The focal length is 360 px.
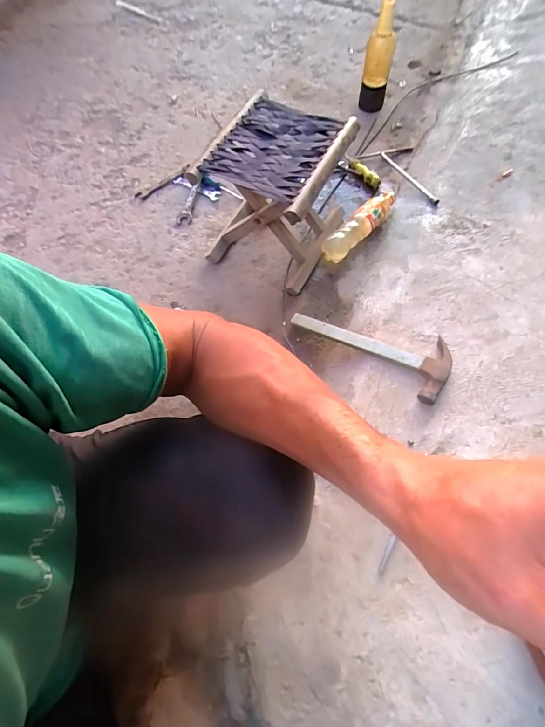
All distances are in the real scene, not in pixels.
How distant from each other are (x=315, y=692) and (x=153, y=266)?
0.89 metres

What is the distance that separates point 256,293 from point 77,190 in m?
0.66

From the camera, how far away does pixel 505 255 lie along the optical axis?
2.441ft

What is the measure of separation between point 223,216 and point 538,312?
755 mm

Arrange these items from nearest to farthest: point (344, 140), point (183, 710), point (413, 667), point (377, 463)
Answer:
point (377, 463) → point (413, 667) → point (183, 710) → point (344, 140)

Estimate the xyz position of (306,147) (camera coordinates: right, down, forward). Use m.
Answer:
(0.065, -0.413, 0.686)

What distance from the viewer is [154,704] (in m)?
0.53

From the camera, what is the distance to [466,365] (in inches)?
25.26

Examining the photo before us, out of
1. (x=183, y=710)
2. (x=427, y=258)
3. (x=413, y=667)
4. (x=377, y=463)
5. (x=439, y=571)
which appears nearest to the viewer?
(x=439, y=571)

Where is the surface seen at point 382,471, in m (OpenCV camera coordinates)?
(0.061, 0.060, 0.200)

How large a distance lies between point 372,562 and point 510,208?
30.99 inches

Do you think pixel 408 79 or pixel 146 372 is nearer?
pixel 146 372

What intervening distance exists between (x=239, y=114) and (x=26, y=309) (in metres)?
0.70

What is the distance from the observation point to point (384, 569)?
20.52 inches

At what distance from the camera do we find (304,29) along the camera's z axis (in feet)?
4.28

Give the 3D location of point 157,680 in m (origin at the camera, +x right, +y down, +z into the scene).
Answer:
(-0.172, 0.476, 0.539)

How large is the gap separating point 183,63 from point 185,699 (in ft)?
5.84

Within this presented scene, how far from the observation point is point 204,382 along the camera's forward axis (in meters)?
0.30

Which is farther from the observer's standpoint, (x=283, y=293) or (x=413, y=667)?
(x=283, y=293)

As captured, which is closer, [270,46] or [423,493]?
[423,493]

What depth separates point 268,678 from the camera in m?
0.50

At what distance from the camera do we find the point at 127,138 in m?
1.17

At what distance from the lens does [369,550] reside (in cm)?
53.9
